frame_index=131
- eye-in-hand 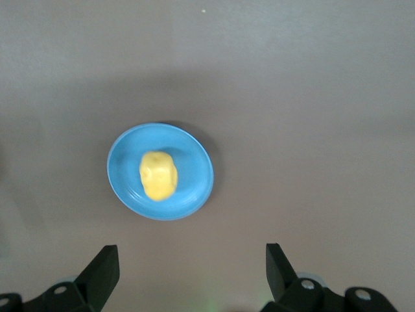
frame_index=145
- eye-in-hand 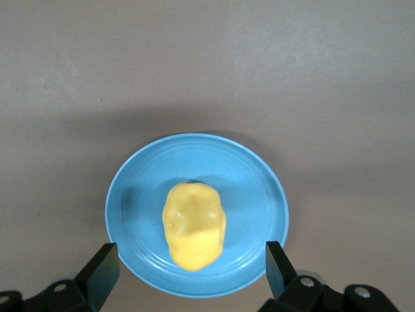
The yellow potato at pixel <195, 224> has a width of 60mm.
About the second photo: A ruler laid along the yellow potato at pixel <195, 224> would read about 89mm.
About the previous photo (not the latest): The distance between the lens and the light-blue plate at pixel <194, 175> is 478mm.
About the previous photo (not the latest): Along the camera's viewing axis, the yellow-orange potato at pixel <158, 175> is 431mm out.
